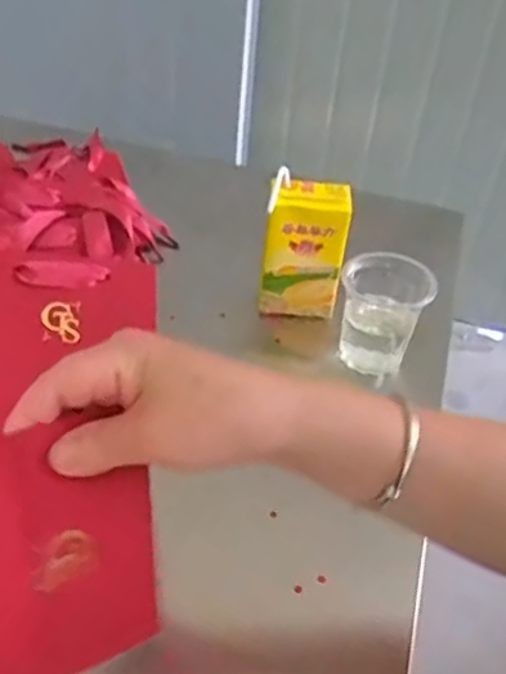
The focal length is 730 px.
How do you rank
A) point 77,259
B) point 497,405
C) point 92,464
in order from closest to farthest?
point 92,464
point 77,259
point 497,405

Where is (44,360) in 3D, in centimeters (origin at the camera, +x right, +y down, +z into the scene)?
(-15.3, 1.8, 53.0)

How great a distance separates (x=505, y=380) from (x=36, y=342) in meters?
1.642

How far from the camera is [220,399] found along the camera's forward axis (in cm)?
31.7

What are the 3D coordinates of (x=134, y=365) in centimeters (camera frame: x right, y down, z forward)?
(-5.2, 1.3, 31.7)

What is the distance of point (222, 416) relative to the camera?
319 mm

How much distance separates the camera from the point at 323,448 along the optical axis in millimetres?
334

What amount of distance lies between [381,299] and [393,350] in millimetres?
44

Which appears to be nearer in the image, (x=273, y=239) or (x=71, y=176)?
(x=273, y=239)

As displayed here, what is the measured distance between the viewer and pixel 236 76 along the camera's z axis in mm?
1729

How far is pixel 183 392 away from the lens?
0.314m

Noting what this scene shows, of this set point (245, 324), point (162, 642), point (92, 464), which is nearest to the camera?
point (92, 464)

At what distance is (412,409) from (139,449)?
5.16 inches

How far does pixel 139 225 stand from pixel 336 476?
1.342ft

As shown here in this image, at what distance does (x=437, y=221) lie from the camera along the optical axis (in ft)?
2.825

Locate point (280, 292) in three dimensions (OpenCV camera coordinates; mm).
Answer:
(23, -37, 632)

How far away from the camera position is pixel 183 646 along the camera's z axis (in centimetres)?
50.0

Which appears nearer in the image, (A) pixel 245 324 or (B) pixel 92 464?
(B) pixel 92 464

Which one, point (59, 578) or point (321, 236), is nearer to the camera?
point (59, 578)

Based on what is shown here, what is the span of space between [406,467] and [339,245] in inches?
11.24

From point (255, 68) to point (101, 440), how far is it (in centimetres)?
151.1

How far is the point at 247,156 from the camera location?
6.099 ft

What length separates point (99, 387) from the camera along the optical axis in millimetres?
320
